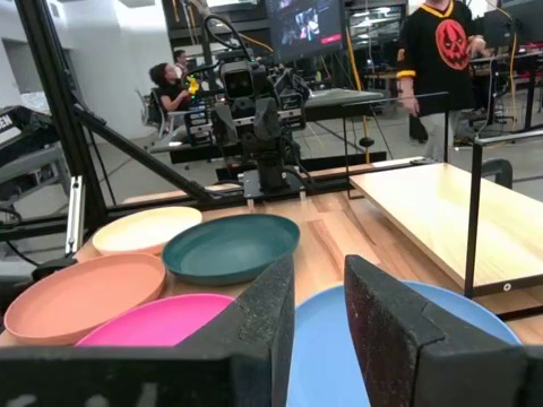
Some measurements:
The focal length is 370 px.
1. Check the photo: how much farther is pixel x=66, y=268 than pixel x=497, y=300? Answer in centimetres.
16.4
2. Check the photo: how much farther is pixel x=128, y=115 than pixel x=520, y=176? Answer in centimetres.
108.0
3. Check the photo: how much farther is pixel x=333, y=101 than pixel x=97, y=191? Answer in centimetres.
46.1
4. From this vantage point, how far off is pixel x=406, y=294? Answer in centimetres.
7.5
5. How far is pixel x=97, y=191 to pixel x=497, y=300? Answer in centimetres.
68.4
